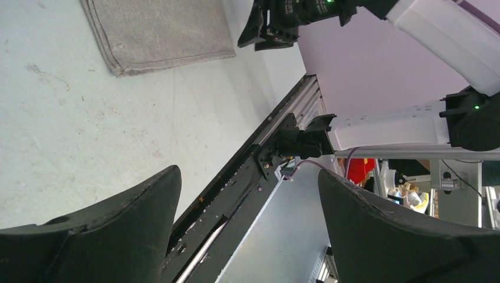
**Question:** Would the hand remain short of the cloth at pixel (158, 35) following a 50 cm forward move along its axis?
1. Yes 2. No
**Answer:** 2

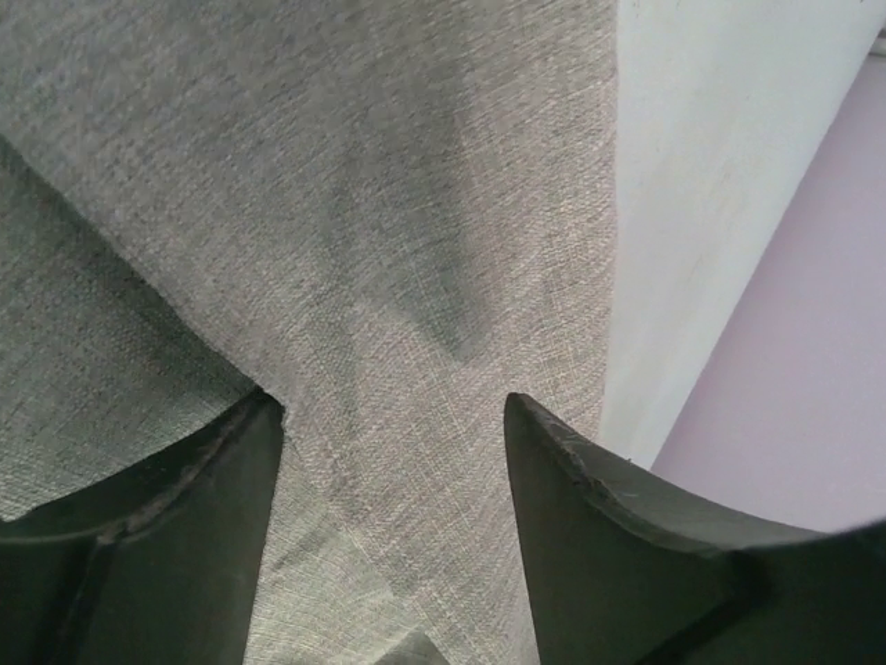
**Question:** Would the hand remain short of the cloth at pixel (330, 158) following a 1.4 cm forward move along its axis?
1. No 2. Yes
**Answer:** 2

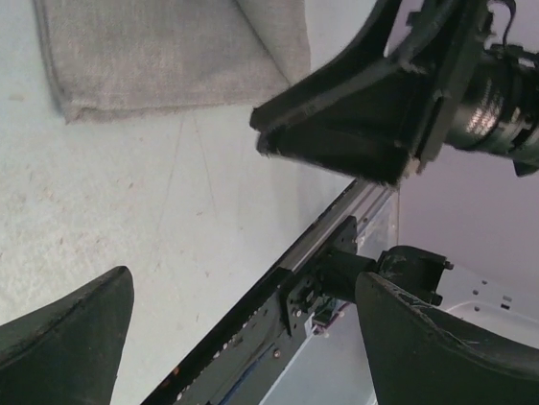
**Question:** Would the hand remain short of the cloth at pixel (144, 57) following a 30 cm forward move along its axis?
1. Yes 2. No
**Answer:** 2

